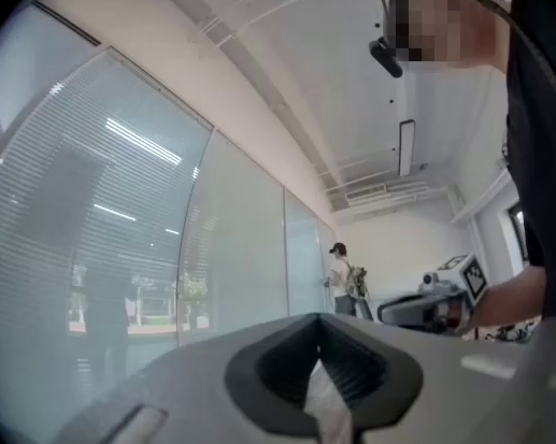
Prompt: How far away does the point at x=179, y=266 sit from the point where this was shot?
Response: 0.81 m

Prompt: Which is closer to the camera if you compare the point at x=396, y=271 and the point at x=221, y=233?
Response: the point at x=221, y=233

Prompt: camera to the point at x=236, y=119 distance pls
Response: 1.49 m

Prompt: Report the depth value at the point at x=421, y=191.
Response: 2.51 m

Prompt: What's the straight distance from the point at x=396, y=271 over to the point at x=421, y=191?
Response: 1.76 m

